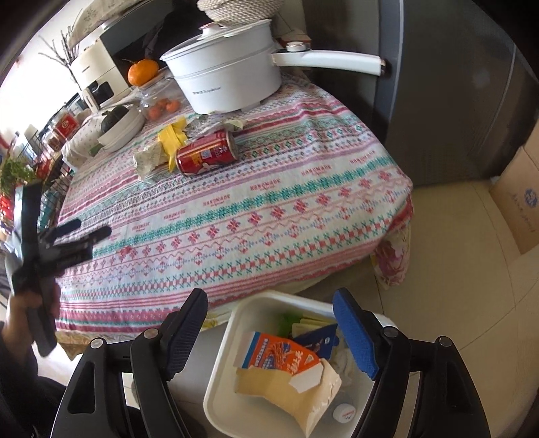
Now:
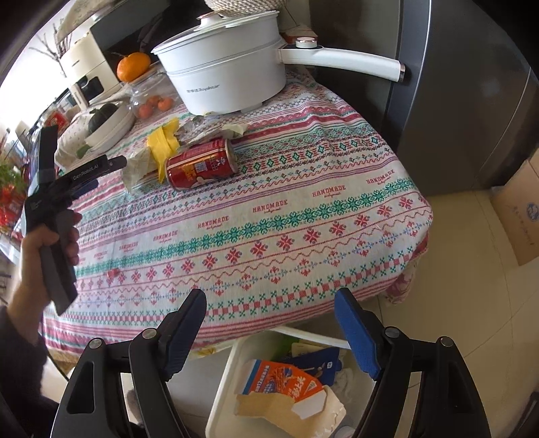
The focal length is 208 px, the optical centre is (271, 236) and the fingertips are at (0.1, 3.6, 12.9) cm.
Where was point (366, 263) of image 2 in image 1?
[348, 226]
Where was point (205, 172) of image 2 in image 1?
[210, 159]
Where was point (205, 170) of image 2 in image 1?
[210, 157]
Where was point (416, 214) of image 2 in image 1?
[394, 184]
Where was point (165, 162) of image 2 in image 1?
[175, 152]
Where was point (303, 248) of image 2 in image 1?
[293, 216]
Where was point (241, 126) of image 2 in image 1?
[240, 122]
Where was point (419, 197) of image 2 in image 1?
[398, 171]
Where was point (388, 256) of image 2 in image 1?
[369, 221]
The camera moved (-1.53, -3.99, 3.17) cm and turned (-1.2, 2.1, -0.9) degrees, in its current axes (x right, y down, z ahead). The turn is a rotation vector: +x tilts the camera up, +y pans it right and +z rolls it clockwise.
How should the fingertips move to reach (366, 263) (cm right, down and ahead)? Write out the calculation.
Match in image 1: (348, 226)
Lens distortion: too large to triangulate
Depth by eye ≈ 18.1 cm
Right of the camera ≈ 9.1 cm
Down from the camera ≈ 2.6 cm
From the fingertips = (right, down, depth) − fingertips = (9.1, 2.6, 18.1) − (0.1, 3.6, 12.9) = (9.0, -1.0, 5.2) cm
Between the fingers? no
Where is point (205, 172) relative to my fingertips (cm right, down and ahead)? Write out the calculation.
Match in image 1: (210, 159)
Lens distortion: too large to triangulate
Depth by eye ≈ 23.2 cm
Right of the camera ≈ -7.8 cm
Down from the camera ≈ -7.7 cm
From the fingertips = (right, down, depth) − fingertips = (-7.8, -7.7, 23.2) − (0.1, 3.6, 12.9) = (-7.9, -11.3, 10.3) cm
Between the fingers? no
